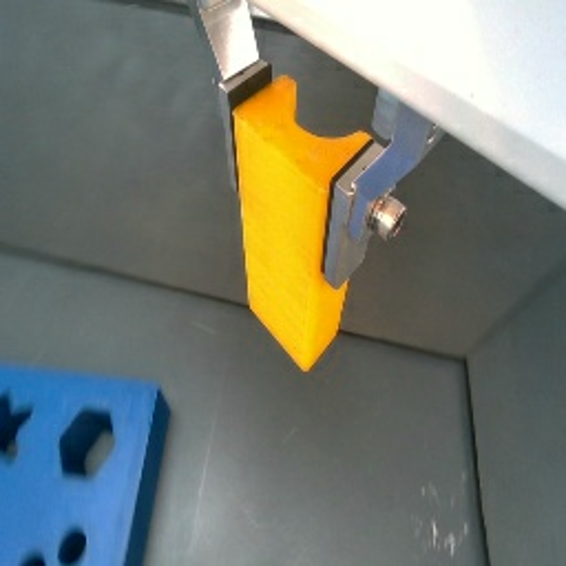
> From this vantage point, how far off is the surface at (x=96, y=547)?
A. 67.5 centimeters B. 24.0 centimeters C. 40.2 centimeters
B. 24.0 centimeters
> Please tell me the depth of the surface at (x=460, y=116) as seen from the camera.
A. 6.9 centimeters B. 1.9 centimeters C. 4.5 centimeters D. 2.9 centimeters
A. 6.9 centimeters
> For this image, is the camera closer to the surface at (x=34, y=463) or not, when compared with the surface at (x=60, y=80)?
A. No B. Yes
B. Yes
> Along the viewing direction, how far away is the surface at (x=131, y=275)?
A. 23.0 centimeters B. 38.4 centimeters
B. 38.4 centimeters
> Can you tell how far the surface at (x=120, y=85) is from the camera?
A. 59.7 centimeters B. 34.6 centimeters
B. 34.6 centimeters
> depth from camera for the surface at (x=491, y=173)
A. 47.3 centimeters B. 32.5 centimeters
B. 32.5 centimeters
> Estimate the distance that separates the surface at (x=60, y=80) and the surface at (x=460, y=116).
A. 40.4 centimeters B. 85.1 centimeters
A. 40.4 centimeters
